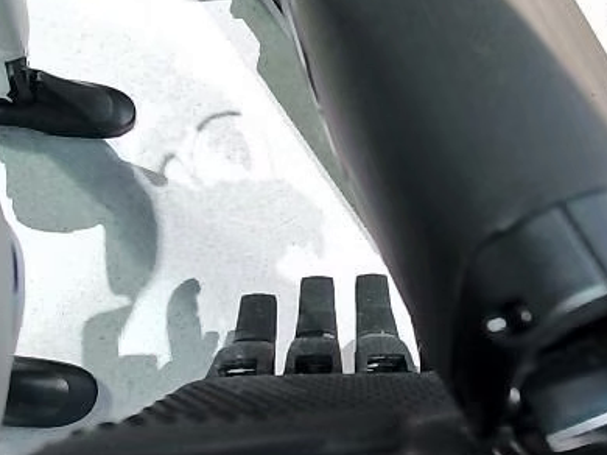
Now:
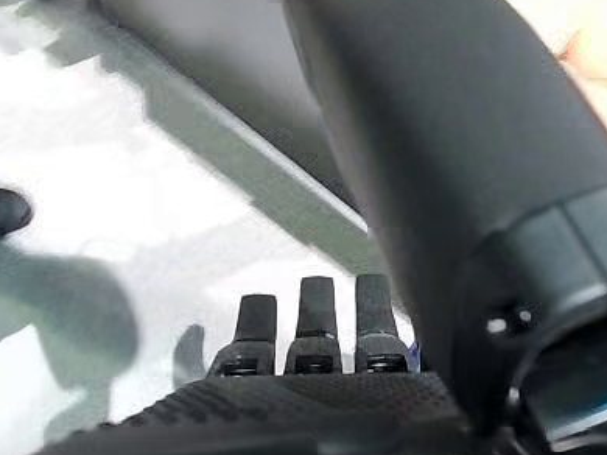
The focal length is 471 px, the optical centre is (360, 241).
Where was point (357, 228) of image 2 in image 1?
hidden
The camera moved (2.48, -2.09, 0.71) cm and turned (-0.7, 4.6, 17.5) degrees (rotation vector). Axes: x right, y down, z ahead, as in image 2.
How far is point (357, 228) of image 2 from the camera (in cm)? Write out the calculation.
Match in image 1: hidden, so can't triangulate
Estimated depth: about 72.8 cm
